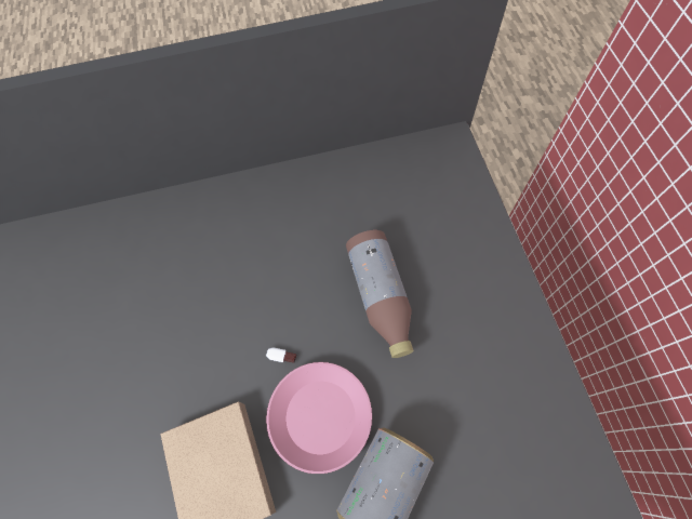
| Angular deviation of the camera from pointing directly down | 24 deg |
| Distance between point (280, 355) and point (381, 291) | 166 mm |
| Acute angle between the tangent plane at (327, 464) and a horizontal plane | 46 deg |
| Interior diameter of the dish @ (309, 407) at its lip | 130 mm |
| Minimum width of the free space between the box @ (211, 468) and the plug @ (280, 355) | 67 mm |
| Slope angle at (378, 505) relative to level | 1 deg |
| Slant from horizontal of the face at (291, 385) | 46 deg |
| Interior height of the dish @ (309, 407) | 20 mm |
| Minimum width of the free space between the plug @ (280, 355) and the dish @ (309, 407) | 19 mm |
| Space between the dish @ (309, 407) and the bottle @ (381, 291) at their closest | 53 mm |
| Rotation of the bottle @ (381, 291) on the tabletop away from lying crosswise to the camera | 75 deg |
